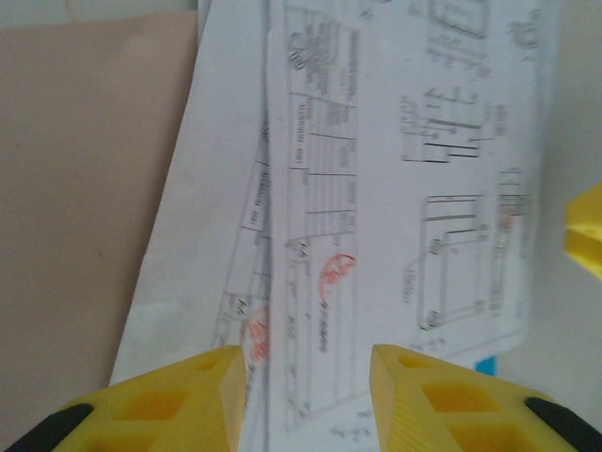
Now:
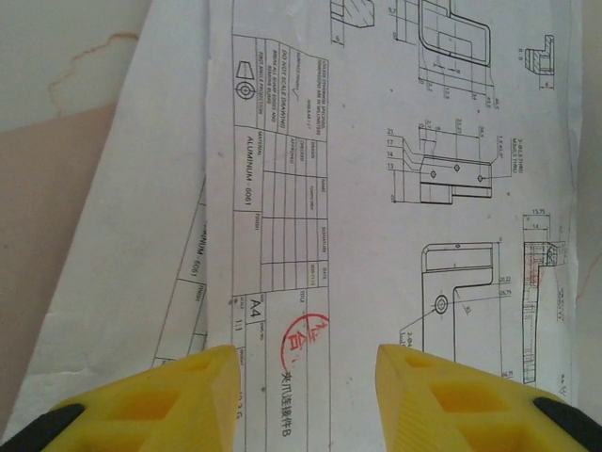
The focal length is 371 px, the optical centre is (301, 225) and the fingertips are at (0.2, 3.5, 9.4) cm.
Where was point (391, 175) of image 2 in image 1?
[404, 137]
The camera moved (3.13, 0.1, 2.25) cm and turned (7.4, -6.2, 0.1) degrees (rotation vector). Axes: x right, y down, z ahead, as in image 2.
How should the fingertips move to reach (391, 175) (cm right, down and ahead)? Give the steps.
Same point in image 1: (404, 137)
Lens distortion: small
Without the rotation = (404, 137) rotated by (-7.4, 6.2, -0.1) degrees = (446, 184)
Disparity in x = 446 - 391 = 55 px
Pixels from centre = 446 - 301 = 145 px
Depth = (focal length * move right - pixels from centre * move ahead) / disparity = (371 * 3.13 - 145 * 2.25) / 55 = (1161.23 - 326.25) / 55 = 834.98 / 55 = 15.2 cm
Right of the camera = (x - centre x) * depth / focal length = (391 - 301) * 15.2 / 371 = 3.7 cm
Down from the camera = (y - centre y) * depth / focal length = (175 - 225) * 15.2 / 371 = -2.0 cm
Offset = (right, down, depth) - fingertips = (3.7, -2.0, 15.2) - (0.2, 3.5, 9.4) = (3.5, -5.5, 5.8) cm
Between the fingers? no
